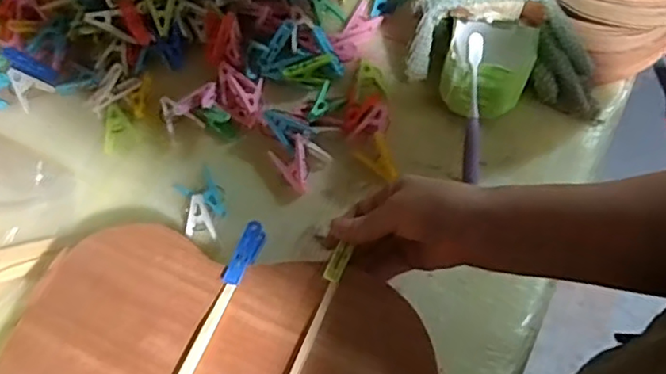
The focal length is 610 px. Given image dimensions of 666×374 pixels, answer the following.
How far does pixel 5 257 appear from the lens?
571 millimetres

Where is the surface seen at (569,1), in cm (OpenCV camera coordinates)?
(21.8, -17.1, 56.5)

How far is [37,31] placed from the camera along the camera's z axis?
670 mm

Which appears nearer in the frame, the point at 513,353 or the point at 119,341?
the point at 119,341

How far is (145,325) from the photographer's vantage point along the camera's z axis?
480 millimetres

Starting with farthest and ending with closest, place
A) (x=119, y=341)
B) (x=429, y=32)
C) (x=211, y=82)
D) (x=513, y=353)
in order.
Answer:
1. (x=211, y=82)
2. (x=429, y=32)
3. (x=513, y=353)
4. (x=119, y=341)

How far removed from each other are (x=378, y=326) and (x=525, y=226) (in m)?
0.13

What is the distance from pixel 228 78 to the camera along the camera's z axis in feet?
2.08

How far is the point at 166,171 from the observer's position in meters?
0.60

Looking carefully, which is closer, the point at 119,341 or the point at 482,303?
the point at 119,341

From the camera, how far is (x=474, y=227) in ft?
1.41

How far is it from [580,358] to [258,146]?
952 mm

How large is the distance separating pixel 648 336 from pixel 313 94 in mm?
418

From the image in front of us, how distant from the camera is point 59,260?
499 millimetres

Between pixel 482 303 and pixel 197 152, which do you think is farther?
pixel 197 152

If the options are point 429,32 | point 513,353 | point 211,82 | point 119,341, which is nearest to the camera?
point 119,341

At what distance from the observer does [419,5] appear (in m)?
0.58

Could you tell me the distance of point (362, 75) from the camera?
2.098 feet

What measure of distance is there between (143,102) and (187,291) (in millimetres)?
240

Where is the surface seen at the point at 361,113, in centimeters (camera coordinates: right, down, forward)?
(2.8, -7.4, 61.8)

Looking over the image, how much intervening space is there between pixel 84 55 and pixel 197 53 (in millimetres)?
118

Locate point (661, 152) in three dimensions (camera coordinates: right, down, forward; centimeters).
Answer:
(80.8, -8.5, 150.9)

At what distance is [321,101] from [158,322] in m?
0.26
